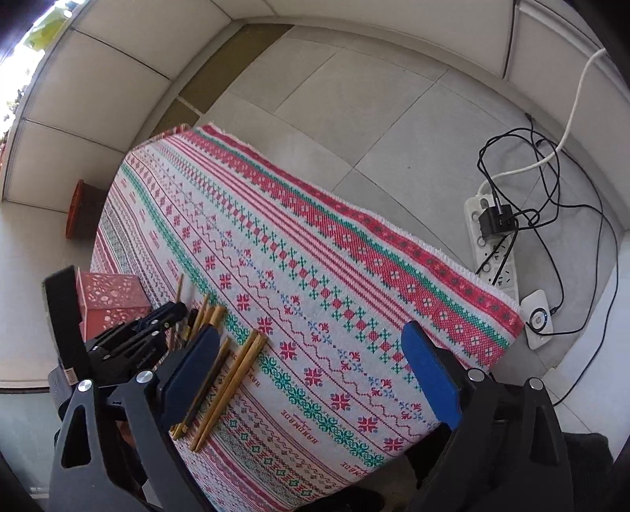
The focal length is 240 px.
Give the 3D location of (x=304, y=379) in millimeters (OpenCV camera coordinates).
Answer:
(-5, 92, 172)

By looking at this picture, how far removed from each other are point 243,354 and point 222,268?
0.268ft

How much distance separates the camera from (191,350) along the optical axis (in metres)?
0.084

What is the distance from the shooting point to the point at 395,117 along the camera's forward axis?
0.414 meters

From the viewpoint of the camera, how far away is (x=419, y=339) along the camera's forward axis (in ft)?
0.288

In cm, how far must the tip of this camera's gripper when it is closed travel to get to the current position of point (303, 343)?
5.4

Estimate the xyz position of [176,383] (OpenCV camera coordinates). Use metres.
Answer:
(-0.047, 0.043, 0.067)

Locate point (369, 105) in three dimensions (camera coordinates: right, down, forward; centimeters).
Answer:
(12.8, -33.6, 44.0)

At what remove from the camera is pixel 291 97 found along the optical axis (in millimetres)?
531

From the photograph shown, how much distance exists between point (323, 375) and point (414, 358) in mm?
93

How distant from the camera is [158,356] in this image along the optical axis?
165 mm

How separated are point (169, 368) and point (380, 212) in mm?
408

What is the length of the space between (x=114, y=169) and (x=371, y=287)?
4.217 feet

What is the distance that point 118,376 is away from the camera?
126 mm

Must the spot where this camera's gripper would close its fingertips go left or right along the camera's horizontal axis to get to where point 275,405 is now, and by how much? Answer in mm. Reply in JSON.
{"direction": "left", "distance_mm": 32}

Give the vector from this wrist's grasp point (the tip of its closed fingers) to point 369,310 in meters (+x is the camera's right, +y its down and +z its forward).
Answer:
(0.038, -0.003, 0.026)

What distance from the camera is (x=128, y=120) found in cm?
71.9

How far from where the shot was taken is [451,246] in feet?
1.174

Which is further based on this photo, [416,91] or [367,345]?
[416,91]

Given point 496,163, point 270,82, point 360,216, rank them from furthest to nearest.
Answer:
point 270,82, point 496,163, point 360,216

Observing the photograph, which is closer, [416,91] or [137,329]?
[137,329]

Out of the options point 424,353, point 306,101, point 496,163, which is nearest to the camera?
point 424,353

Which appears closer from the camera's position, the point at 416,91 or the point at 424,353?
the point at 424,353

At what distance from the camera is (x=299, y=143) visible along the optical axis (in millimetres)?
505

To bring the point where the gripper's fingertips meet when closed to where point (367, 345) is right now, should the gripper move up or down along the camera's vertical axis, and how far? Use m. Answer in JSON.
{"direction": "down", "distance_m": 0.021}

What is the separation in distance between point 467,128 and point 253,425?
575 millimetres

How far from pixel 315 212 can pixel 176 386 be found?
0.516 ft
